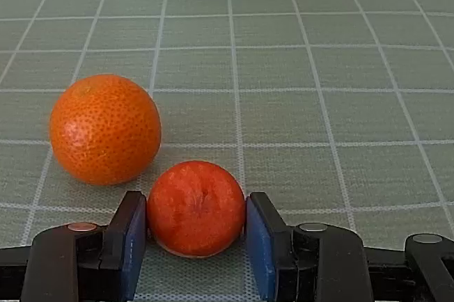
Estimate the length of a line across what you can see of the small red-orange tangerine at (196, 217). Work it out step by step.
Real size ~ 2.8 cm
Edges: (196, 160), (196, 258)
Size in pixels = 258 - 160 = 98 px
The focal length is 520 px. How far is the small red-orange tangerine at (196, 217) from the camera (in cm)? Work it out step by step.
Distance from the camera = focal length * real size / size in pixels = 520 * 2.8 / 98 = 14.9 cm
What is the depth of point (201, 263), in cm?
15.4
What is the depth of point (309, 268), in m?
0.097
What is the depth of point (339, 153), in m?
0.195
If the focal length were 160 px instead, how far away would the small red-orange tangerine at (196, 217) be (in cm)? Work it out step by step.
Distance from the camera = focal length * real size / size in pixels = 160 * 2.8 / 98 = 4.6 cm
